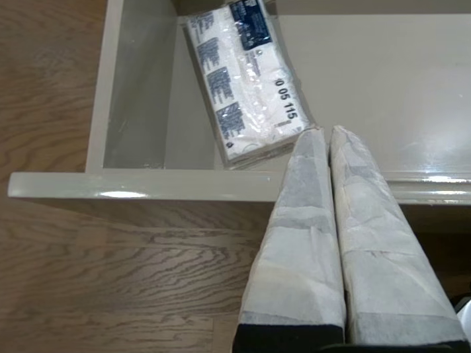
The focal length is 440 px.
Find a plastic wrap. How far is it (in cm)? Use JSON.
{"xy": [251, 92], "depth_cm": 49.6}
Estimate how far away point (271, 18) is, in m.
0.562
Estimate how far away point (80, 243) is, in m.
0.900
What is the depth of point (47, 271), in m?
0.892
